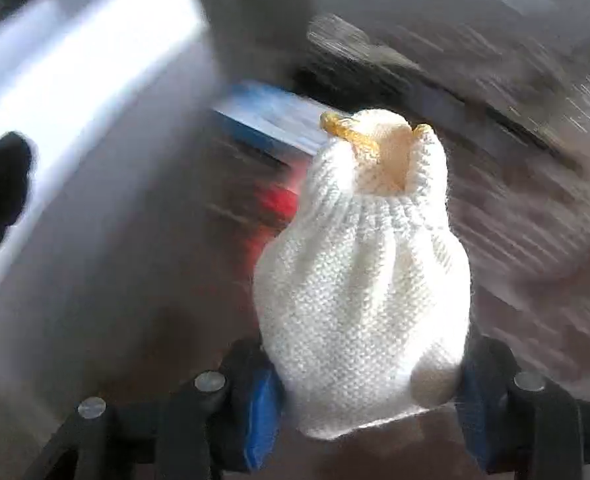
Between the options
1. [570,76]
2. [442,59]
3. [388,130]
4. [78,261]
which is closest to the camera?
[388,130]

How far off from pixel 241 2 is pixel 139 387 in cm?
46.6

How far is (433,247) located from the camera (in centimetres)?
9.1

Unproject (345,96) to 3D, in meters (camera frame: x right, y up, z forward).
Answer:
(0.033, 0.099, 0.267)

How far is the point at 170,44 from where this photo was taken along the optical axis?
0.421m

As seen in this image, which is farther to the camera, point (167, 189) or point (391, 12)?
point (391, 12)

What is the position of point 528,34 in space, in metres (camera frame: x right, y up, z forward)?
(0.226, 0.203, 0.317)

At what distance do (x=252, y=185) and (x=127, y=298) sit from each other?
11.6cm

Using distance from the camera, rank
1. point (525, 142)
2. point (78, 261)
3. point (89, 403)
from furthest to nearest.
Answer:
point (78, 261), point (525, 142), point (89, 403)

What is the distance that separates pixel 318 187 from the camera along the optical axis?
106mm

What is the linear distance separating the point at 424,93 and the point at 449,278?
208 mm

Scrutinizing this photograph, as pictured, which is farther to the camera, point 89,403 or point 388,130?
point 388,130

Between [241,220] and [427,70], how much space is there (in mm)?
199

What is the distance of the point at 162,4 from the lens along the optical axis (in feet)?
1.273

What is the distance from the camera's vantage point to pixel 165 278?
0.847 ft

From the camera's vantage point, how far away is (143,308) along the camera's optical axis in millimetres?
251

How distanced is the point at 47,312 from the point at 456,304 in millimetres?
296

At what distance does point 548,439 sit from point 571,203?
21.2 cm

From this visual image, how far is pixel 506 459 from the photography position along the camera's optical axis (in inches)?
2.43

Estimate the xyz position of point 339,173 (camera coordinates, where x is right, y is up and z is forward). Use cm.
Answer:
(1.2, 1.8, 10.8)

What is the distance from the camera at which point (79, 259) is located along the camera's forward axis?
28.8cm

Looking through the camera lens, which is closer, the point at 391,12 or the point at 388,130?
the point at 388,130

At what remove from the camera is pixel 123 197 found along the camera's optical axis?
311 millimetres
